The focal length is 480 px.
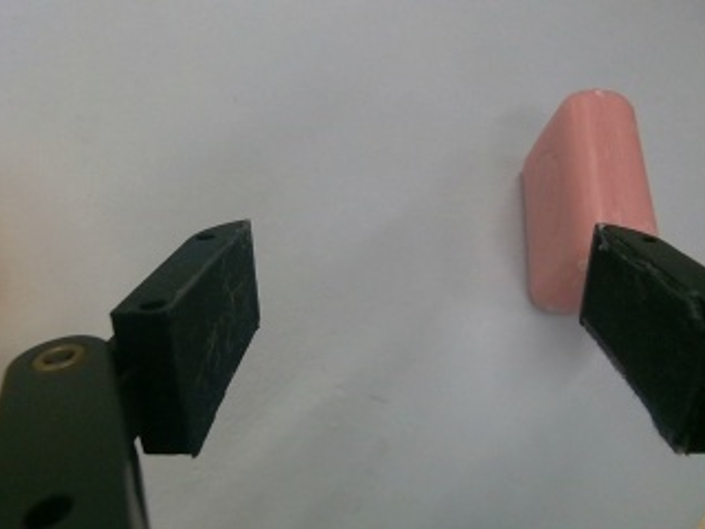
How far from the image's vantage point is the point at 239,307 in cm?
10.2

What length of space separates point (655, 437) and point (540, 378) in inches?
1.94

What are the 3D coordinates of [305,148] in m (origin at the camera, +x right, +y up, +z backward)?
(-0.022, 0.054, -0.225)

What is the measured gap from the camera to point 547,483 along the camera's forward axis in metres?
0.169

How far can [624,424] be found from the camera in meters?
0.178

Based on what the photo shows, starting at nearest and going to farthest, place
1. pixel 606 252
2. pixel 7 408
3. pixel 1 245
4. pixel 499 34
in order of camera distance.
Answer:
pixel 7 408, pixel 606 252, pixel 1 245, pixel 499 34

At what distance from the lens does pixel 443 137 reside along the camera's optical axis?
0.758ft

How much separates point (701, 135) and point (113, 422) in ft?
0.960

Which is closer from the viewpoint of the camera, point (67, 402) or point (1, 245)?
point (67, 402)

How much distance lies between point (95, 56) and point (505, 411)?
0.822 ft

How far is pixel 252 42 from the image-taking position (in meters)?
0.252

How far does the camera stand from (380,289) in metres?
0.198

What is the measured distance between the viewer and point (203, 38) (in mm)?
251

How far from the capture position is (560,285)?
0.569ft

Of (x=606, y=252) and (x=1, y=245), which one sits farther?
(x=1, y=245)

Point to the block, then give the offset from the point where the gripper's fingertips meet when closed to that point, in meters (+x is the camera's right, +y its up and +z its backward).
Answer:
[587, 199], offset (0.069, 0.018, -0.055)

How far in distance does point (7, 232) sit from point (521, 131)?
0.760ft

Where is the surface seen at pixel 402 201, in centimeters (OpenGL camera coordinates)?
(2.3, 2.8, -21.5)
